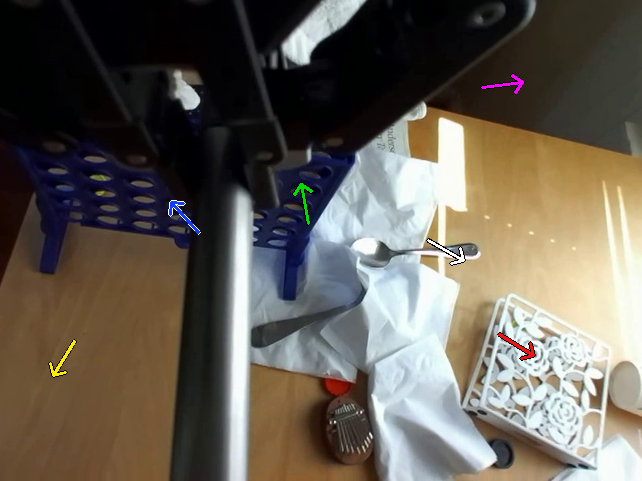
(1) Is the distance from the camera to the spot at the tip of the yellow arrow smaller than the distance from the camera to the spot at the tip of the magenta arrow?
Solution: yes
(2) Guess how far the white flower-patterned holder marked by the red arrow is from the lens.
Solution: Roughly 60.1 cm from the viewpoint.
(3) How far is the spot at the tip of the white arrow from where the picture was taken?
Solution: Estimated at 66.6 cm.
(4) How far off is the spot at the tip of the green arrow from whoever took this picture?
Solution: The spot at the tip of the green arrow sits about 42.3 cm away.
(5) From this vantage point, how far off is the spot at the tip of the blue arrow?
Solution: It's about 46.0 cm away.
